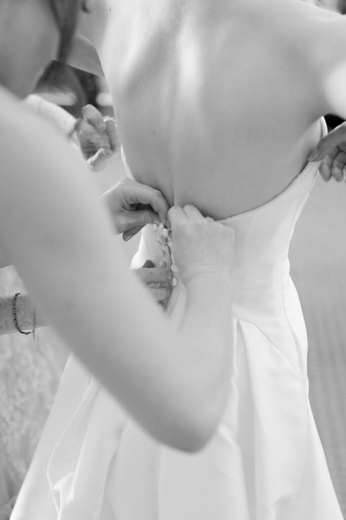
Q1. What's the biggest dimension of the beaded bracelet at pixel (15, 321)?
A1. Around 7 centimetres

